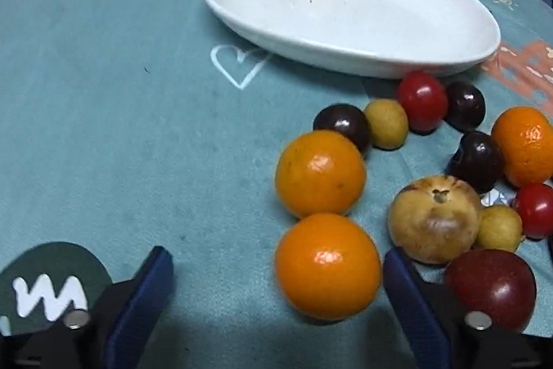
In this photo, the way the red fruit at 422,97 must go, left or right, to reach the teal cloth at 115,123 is left.
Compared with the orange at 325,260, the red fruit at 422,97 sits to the right in the photo.
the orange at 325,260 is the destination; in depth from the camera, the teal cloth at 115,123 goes closer
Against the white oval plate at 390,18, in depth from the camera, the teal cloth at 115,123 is closer.
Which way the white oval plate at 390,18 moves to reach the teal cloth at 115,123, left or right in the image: left.
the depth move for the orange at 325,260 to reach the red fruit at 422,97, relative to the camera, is farther
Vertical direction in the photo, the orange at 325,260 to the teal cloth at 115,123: up.
